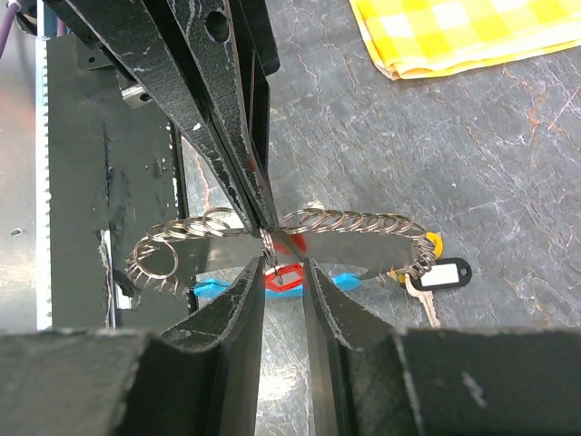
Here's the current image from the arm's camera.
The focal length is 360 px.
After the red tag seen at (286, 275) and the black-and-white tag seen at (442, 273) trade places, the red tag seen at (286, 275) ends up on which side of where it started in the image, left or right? Right.
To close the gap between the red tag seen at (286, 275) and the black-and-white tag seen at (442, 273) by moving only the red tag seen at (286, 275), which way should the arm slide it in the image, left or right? Right.
